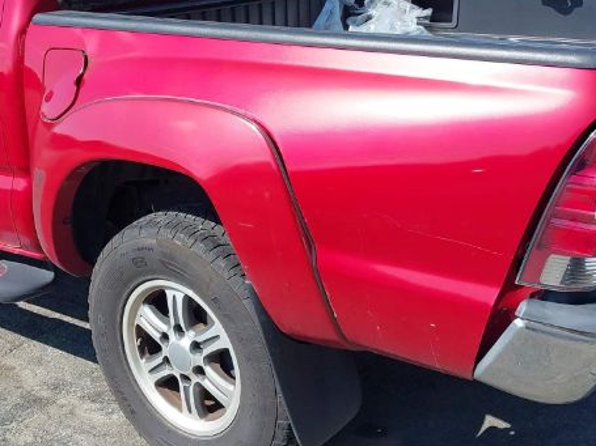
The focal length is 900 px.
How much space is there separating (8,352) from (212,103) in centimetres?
205

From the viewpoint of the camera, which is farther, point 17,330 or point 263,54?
point 17,330

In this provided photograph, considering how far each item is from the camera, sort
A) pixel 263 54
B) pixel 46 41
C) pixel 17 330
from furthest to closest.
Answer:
pixel 17 330
pixel 46 41
pixel 263 54

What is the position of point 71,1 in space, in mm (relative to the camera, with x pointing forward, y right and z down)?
(3200, -827, -807)

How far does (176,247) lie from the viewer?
8.95 feet

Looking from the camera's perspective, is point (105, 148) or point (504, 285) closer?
point (504, 285)

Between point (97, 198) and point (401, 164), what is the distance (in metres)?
1.43

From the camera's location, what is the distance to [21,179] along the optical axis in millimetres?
3220

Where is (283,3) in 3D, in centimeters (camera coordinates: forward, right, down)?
(422, -7, -105)

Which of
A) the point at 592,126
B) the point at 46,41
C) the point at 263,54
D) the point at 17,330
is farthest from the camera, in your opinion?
the point at 17,330

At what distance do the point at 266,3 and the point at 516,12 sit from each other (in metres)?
1.19

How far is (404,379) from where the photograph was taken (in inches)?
143

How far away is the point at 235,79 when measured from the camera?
2477mm

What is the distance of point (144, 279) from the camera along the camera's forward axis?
2.89 metres

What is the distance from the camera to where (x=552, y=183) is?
6.77 ft

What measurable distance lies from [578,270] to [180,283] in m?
1.20

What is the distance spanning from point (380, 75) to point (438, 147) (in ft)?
0.80

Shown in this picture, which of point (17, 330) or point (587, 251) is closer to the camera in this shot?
point (587, 251)

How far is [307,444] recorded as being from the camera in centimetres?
270

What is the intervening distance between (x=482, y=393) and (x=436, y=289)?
137cm

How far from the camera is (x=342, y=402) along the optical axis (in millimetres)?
2801

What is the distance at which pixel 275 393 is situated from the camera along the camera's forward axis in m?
2.66

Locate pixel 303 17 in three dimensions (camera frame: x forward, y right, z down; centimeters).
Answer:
(437, 3, -101)
